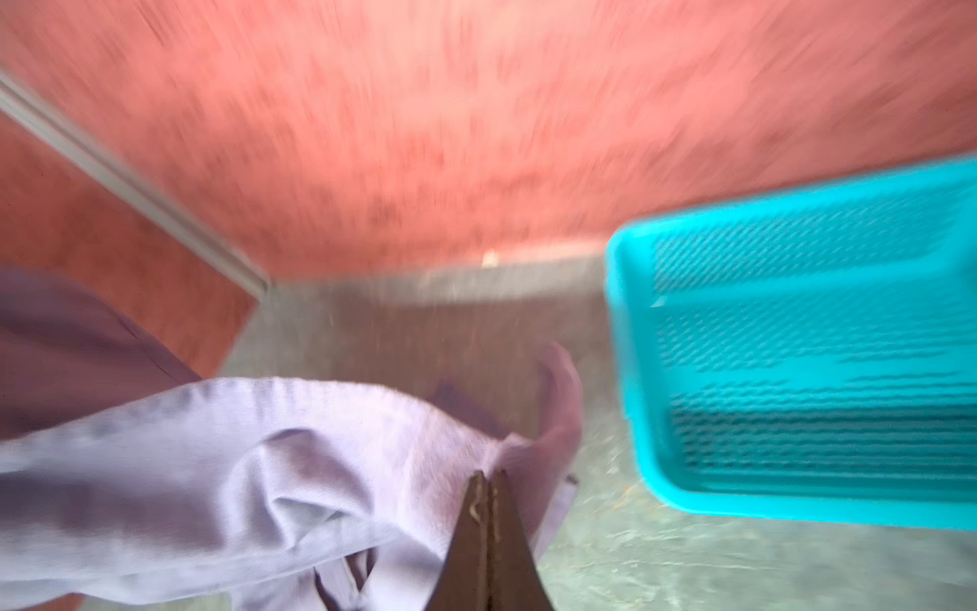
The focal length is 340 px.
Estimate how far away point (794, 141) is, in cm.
37.3
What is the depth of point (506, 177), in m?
0.475
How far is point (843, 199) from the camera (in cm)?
32.5
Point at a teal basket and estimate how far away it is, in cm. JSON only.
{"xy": [792, 304], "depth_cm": 38.5}
